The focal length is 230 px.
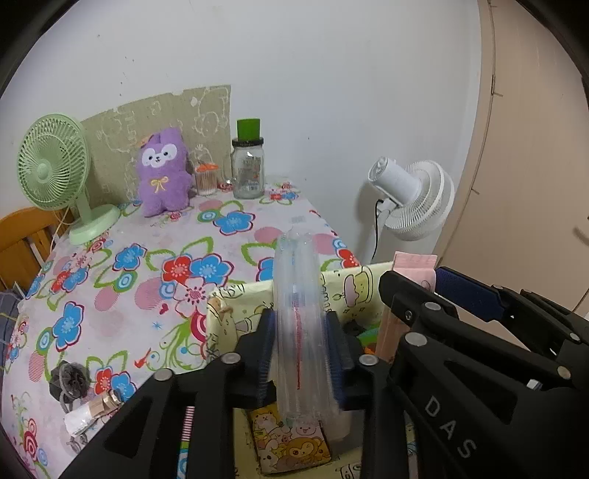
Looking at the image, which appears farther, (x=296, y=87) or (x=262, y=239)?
(x=296, y=87)

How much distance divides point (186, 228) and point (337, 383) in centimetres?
42.3

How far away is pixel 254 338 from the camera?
0.090 metres

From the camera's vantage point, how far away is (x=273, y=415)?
5.37 inches

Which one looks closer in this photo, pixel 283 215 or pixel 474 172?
pixel 283 215

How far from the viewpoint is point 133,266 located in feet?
1.034

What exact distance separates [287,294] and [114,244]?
1.479 feet

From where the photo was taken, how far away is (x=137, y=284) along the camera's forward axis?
0.942 ft

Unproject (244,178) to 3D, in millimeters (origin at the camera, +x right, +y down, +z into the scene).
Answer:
(-117, -176, 477)

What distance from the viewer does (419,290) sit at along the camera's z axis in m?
0.093

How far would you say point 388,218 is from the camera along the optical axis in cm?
69.3

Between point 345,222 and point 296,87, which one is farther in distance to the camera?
point 345,222

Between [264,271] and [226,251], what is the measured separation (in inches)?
3.16

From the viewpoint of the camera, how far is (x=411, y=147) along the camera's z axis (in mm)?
729

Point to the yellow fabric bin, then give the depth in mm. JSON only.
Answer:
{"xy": [235, 299], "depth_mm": 171}

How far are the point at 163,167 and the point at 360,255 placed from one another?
0.850 m

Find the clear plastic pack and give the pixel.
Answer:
(298, 316)

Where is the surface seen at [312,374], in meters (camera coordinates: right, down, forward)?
(0.007, 0.050, 0.089)

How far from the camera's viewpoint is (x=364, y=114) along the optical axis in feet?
1.967
